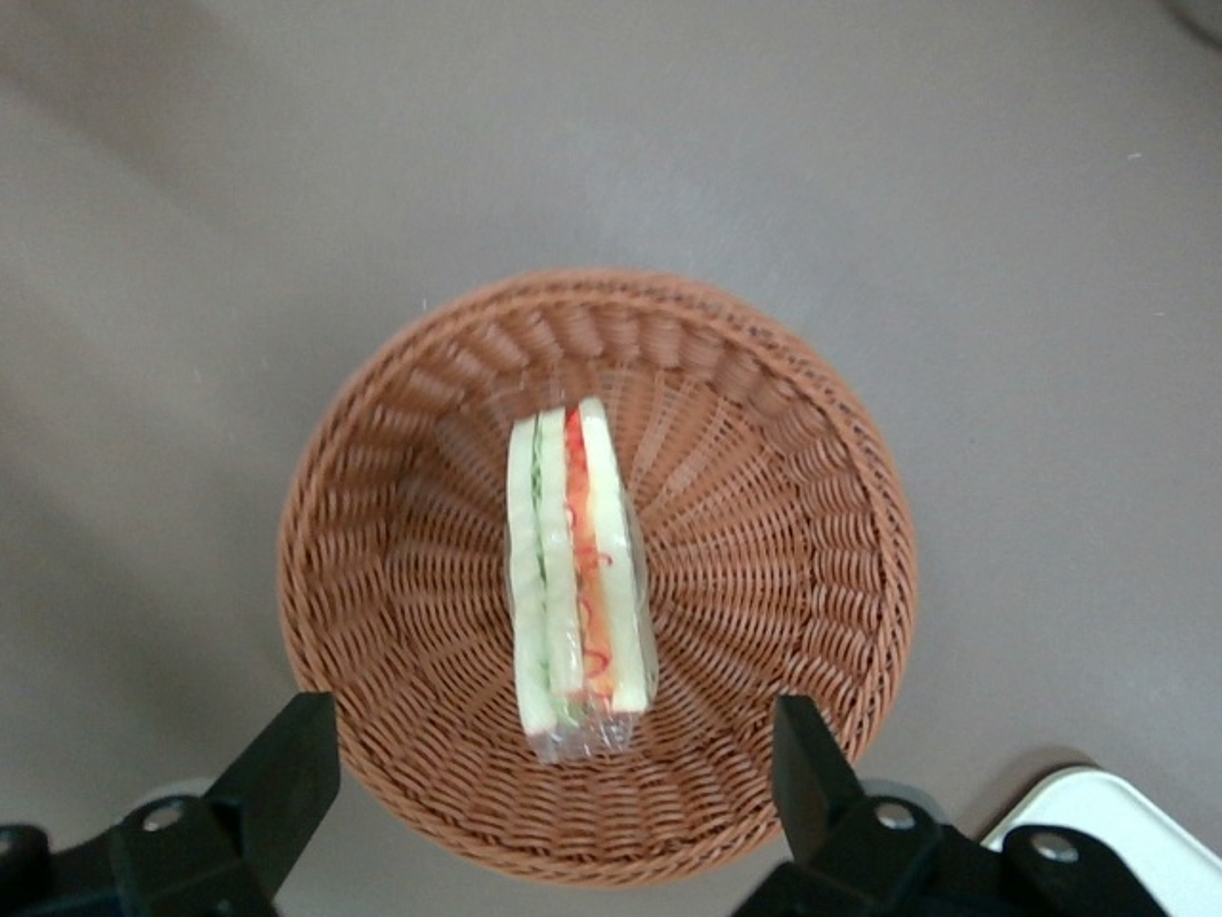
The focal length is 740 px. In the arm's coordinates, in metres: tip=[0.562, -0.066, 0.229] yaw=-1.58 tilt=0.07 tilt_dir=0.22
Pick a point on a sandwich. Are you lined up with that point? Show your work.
Sandwich: at (575, 579)
Spot straight below the gripper: (588, 568)
Offset right in the picture ≈ -0.005 m
Offset up in the picture ≈ -0.004 m
Picture right, in the arm's axes = (cos(yaw), sin(yaw)) = (cos(-1.58), sin(-1.58)) = (-0.009, -1.000)
Picture up, in the arm's axes = (-sin(yaw), cos(yaw)) = (1.000, -0.009)
Move = offset right * picture right + offset up * picture up = -0.005 * (-0.009, -1.000) + (-0.004) * (1.000, -0.009) = (-0.004, 0.005) m
New position = tip + move = (0.562, -0.066) + (-0.004, 0.005) = (0.558, -0.061) m
Length of the move = sqrt((-0.004)^2 + 0.005^2) = 0.006 m
Lined up (within 0.02 m)? 0.006 < 0.02, so yes
